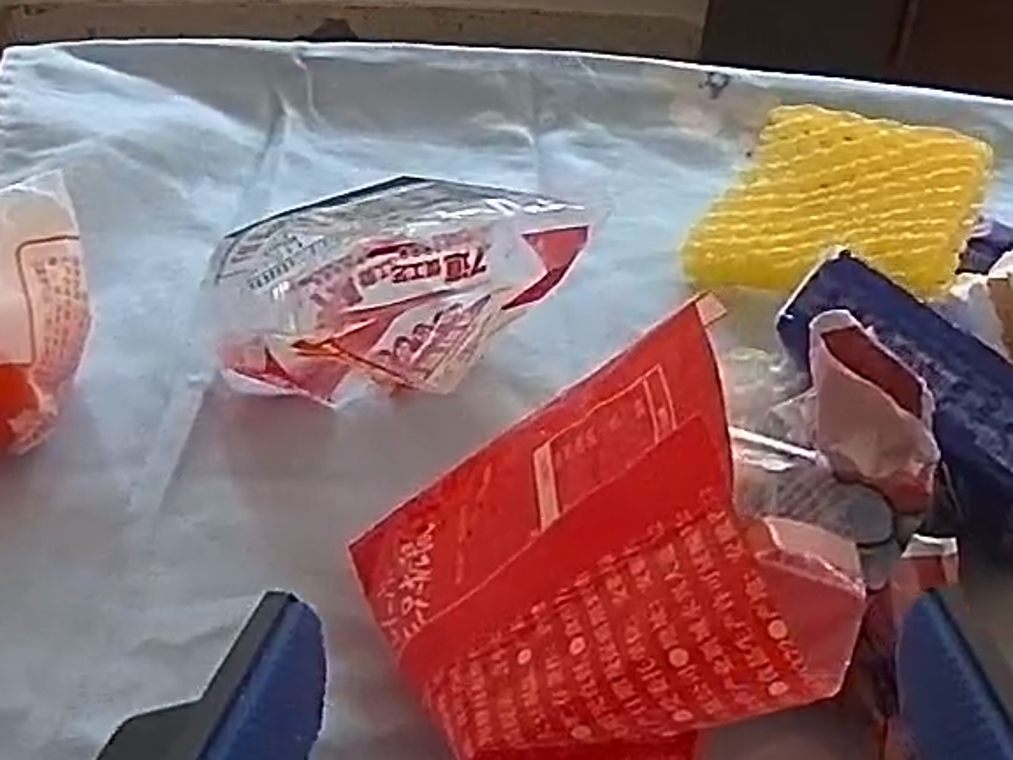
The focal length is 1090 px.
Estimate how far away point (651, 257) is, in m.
0.31
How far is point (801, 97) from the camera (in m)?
0.37
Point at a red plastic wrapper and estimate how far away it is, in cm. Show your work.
Location: (584, 602)
Edge pixels: (452, 748), (777, 522)
Size in pixels = sqrt((777 - 452)^2 + (748 - 522)^2) = 396 px
Physical size: about 6.1 cm
Depth = focal length * physical size / size in pixels = 1090 * 6.1 / 396 = 16.8 cm
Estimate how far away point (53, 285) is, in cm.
22.2
